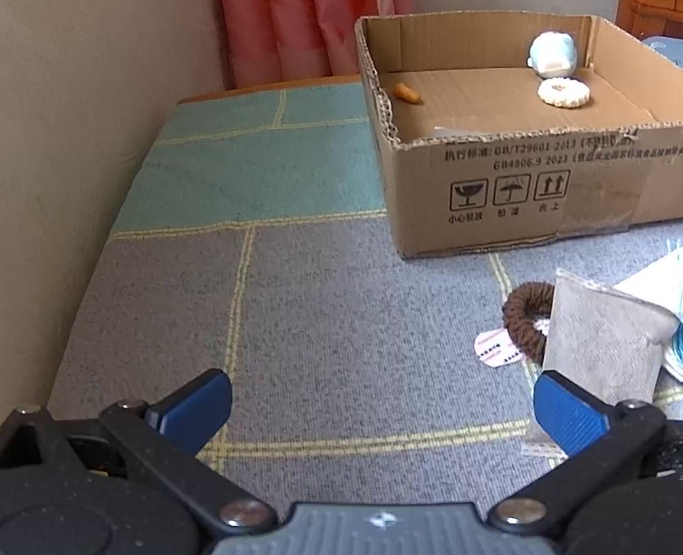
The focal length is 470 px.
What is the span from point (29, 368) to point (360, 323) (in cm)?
20.0

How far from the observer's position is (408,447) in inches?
7.72

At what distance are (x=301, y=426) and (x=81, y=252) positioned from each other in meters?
0.213

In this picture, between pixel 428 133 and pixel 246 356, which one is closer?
pixel 246 356

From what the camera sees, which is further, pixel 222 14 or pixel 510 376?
pixel 222 14

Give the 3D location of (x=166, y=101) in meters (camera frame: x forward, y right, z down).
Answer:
(0.478, -0.200, -0.195)

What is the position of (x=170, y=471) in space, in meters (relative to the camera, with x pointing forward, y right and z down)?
(0.073, -0.030, 0.033)

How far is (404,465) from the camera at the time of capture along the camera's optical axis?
19.0 centimetres

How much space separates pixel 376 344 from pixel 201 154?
0.243m

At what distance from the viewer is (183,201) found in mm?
338

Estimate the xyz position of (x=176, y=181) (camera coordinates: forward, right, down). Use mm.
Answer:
(357, -133, -76)

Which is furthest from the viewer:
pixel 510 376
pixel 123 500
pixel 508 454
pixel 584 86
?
pixel 584 86

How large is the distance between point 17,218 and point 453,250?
266mm

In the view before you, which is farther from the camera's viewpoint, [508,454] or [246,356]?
[246,356]

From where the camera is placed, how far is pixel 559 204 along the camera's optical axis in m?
0.248

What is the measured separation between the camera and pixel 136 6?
38.7 centimetres

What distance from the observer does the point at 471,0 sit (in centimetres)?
102.1

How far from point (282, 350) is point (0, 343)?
0.537 ft

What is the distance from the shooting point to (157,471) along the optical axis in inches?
2.81

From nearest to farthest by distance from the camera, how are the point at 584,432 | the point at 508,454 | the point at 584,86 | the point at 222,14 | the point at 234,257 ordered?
the point at 584,432 → the point at 508,454 → the point at 234,257 → the point at 584,86 → the point at 222,14

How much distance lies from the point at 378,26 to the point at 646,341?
1.168 ft

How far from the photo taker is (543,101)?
0.368 m

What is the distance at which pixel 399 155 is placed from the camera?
0.218 m
